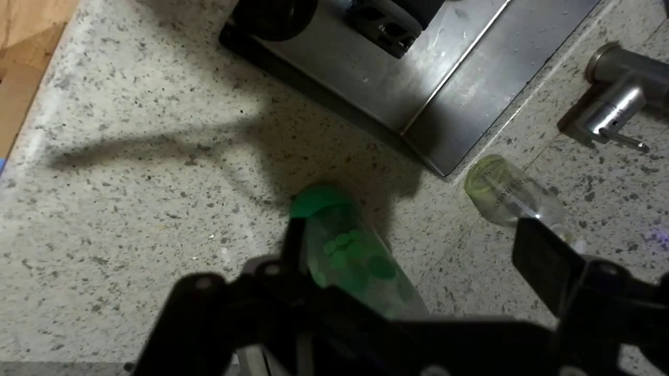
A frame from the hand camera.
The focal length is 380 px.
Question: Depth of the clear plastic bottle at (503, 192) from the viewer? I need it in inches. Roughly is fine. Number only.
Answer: 21

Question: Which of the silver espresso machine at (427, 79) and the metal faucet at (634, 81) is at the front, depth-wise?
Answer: metal faucet

